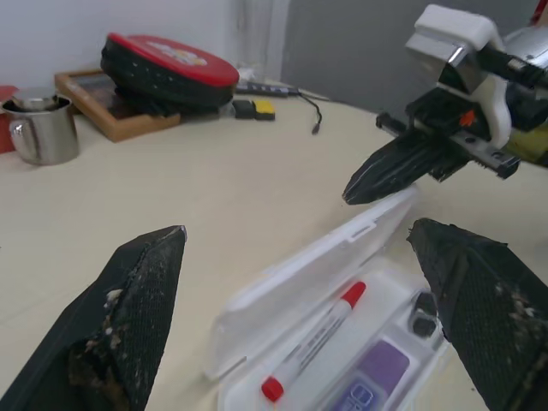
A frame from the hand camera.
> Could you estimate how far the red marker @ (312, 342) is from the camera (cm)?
Approx. 25.9 cm
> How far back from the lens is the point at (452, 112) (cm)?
Approx. 22.9 cm
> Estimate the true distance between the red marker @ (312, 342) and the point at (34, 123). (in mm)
Approx. 434 mm
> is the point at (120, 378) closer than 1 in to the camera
No
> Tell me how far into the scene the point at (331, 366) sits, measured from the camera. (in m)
Approx. 0.246 m
